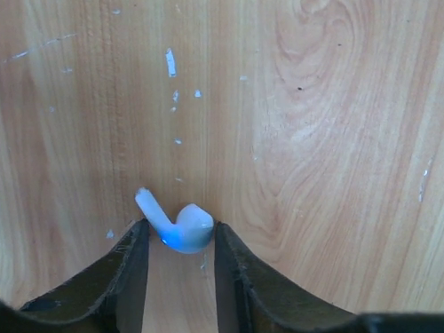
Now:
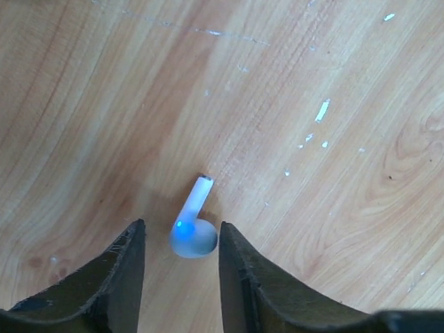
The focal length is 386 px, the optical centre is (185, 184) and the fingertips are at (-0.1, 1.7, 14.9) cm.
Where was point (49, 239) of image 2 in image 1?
[17, 287]
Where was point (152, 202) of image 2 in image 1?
[73, 224]
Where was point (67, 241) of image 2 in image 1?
[32, 284]
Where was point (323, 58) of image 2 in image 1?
[134, 13]
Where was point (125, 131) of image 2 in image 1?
[12, 176]
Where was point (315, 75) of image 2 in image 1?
[137, 34]
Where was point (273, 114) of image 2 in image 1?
[124, 93]
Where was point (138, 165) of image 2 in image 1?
[41, 198]
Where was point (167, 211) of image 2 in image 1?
[93, 226]
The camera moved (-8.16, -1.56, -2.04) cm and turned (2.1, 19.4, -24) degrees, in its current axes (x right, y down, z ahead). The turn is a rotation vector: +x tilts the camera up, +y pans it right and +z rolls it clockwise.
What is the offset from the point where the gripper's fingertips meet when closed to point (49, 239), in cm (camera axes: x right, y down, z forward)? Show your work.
Same point in image 1: (17, 287)
Lens distortion: small
Corrected for the turn = (17, 287) rotated by (-2.1, -19.4, 24) degrees = (-216, 201)
Shift in x = -216 - 49 = -265 px
Pixels from centre = -216 - 185 = -401 px
Depth = (focal length * move right - pixels from centre * move ahead) / shift = (386 * (-8.16) - (-401) * (-2.04)) / (-265) = (-3149.76 - 818.04) / (-265) = -3967.8 / (-265) = 15.0 cm
Right of the camera = (x - centre x) * depth / focal length = (49 - 185) * 15.0 / 386 = -5.3 cm
Down from the camera = (y - centre y) * depth / focal length = (239 - 184) * 15.0 / 386 = 2.1 cm
From the fingertips = (right, down, depth) - fingertips = (-5.3, 2.1, 15.0) - (-0.1, 1.7, 14.9) = (-5.2, 0.4, 0.1) cm
Between the fingers? no
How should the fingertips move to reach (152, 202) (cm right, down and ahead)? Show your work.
Same point in image 1: (73, 224)
Lens distortion: small
Corrected for the turn = (73, 224) rotated by (-2.1, -19.4, 24) degrees = (-99, 158)
Shift in x = -99 - 152 = -251 px
Pixels from centre = -99 - 185 = -284 px
Depth = (focal length * move right - pixels from centre * move ahead) / shift = (386 * (-8.16) - (-284) * (-2.04)) / (-251) = (-3149.76 - 579.36) / (-251) = -3729.12 / (-251) = 14.9 cm
Right of the camera = (x - centre x) * depth / focal length = (152 - 185) * 14.9 / 386 = -1.3 cm
Down from the camera = (y - centre y) * depth / focal length = (202 - 184) * 14.9 / 386 = 0.7 cm
From the fingertips = (right, down, depth) - fingertips = (-1.3, 0.7, 14.9) - (-0.1, 1.7, 14.9) = (-1.2, -1.0, 0.0) cm
Between the fingers? maybe
